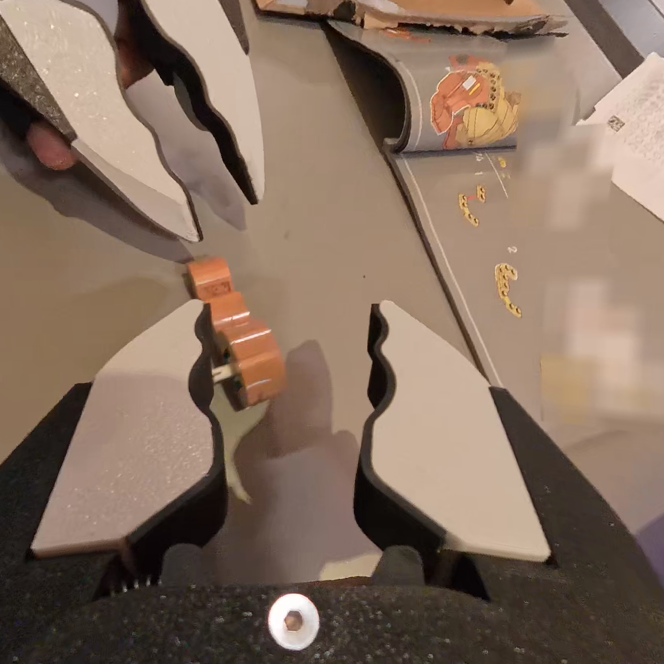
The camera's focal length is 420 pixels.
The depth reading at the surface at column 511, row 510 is 70 millimeters.
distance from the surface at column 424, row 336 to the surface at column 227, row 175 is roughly 161 millimeters
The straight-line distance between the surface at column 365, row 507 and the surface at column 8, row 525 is 58 millimeters.
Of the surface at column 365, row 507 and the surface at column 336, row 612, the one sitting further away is the surface at column 365, row 507.
